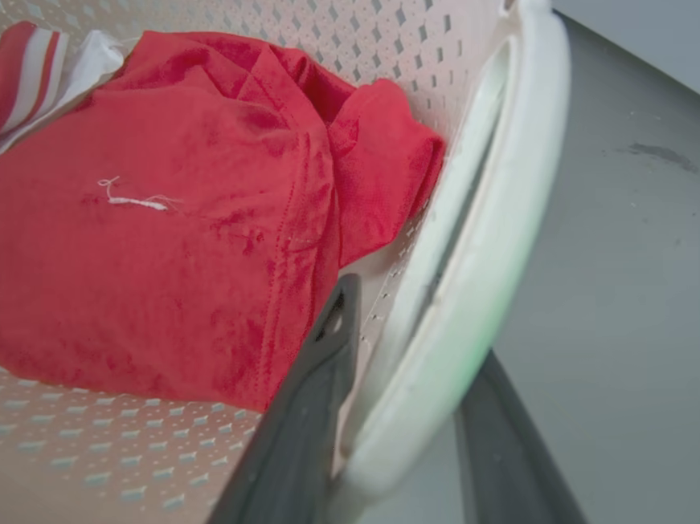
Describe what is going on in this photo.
A pale plastic basket with small holes in its sides holds a crumpled red cloth, with some white and striped fabric in the corner. A dark gripper has its fingers on either side of the basket's rim. A plain grey surface lies outside the basket.

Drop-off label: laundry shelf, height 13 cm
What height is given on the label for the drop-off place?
The label gives a height of 13 cm.

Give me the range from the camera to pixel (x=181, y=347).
About 18.7 centimeters.

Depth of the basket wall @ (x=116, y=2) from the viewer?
About 26.4 centimeters.

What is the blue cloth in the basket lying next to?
The large cloth in the basket is red, not blue, and it lies next to some white and striped fabric.

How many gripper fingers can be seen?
Two gripper fingers can be seen.

